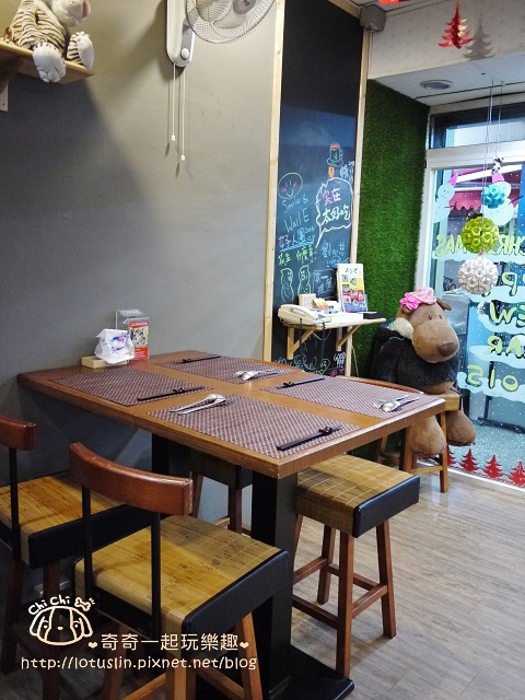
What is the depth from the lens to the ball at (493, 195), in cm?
324.0
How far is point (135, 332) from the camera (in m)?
2.13
